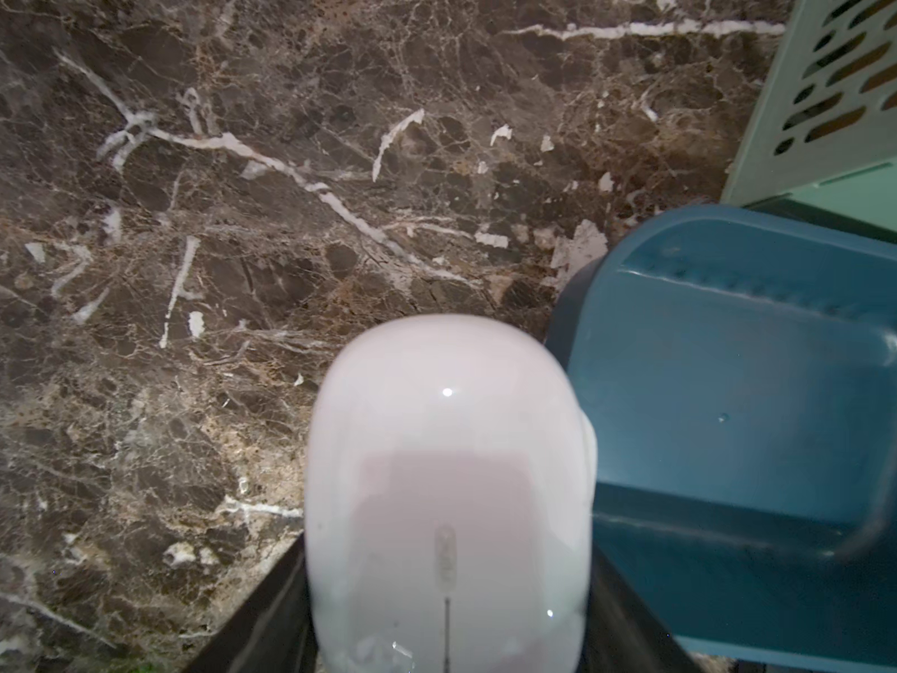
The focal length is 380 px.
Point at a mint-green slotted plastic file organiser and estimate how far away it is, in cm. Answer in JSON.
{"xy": [850, 146], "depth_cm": 14.7}
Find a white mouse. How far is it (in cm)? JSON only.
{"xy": [454, 454], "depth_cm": 7.4}
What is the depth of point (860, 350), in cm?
21.5
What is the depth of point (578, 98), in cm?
19.8
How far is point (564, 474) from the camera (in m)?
0.08
